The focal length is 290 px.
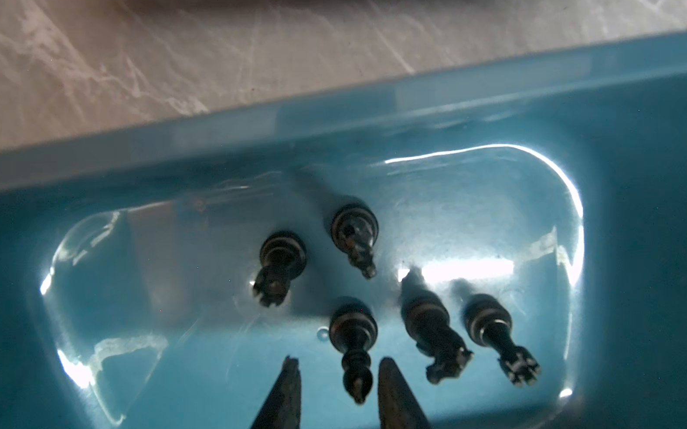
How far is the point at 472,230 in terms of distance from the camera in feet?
0.376

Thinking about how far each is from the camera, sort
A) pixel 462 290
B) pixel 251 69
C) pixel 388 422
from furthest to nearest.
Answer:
pixel 462 290
pixel 251 69
pixel 388 422

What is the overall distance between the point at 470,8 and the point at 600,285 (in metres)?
0.109

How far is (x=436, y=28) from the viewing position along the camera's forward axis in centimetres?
9.9

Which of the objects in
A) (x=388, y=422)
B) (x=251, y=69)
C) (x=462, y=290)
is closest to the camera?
(x=388, y=422)

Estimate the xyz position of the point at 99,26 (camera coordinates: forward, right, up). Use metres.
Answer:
(0.097, -0.083, 0.060)

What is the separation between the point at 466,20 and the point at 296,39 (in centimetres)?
5.8

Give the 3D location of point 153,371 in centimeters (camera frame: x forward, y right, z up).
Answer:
(12.8, -8.3, -6.4)

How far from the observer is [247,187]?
0.108 m

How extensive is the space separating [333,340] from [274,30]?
4.30 inches

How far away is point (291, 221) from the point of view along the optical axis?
11.2 centimetres

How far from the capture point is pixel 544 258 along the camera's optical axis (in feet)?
0.388

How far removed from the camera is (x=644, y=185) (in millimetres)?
93

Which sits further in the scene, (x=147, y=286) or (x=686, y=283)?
(x=147, y=286)

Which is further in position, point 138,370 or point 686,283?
point 138,370

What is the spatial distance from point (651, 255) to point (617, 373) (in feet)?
0.166

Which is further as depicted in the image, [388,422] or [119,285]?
[119,285]

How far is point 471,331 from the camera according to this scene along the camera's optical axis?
0.120 metres

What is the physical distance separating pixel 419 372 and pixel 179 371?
0.105 m

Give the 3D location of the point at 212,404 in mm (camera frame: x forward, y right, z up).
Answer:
(133, -59, -80)

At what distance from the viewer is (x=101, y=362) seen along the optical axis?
4.96 inches

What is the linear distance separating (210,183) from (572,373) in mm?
169

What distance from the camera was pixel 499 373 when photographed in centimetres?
13.2
